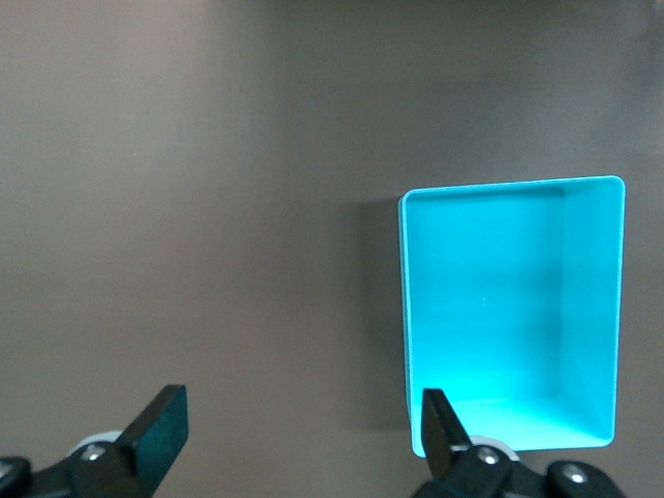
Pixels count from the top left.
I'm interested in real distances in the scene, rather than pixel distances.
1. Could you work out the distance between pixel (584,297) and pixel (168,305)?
about 556 mm
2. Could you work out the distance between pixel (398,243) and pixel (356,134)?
about 154 mm
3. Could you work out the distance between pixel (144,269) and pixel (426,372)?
about 422 mm
